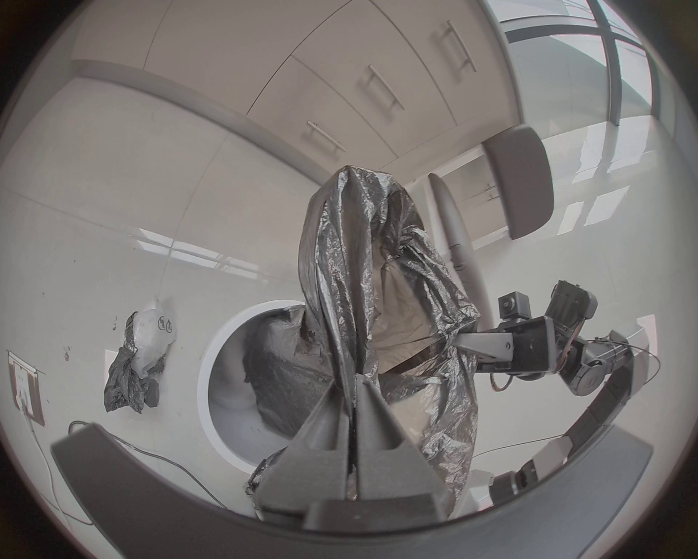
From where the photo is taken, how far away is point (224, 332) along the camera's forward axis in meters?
0.170

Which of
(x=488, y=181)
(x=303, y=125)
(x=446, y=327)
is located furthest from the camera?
(x=488, y=181)

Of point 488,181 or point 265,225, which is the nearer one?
point 265,225

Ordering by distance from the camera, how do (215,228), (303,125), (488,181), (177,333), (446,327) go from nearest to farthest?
(446,327)
(177,333)
(215,228)
(303,125)
(488,181)

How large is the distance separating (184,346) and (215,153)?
1.743ft

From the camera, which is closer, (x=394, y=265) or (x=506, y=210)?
(x=394, y=265)

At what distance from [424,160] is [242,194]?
0.610 metres

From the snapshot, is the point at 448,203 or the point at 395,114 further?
the point at 395,114

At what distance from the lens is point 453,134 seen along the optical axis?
45.6cm

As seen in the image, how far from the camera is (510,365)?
0.141 meters

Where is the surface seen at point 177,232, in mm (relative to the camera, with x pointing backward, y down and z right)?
(-328, -106, -387)

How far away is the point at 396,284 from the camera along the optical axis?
0.462ft

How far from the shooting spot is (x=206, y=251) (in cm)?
37.5

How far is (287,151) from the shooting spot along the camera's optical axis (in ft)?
1.909

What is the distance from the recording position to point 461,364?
14.2 centimetres

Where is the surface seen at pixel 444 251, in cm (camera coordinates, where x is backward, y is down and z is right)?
(-29.1, -4.7, 16.0)

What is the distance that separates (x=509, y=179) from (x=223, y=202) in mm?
828

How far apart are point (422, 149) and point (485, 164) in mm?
274

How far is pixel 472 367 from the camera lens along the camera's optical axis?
14.5 cm

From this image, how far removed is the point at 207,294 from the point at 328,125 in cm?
55.8

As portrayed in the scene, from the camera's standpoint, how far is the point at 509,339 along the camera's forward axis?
5.44 inches

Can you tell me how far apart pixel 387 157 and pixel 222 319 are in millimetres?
686

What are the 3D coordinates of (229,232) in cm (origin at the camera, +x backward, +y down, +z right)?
(-42.7, -12.1, -30.7)
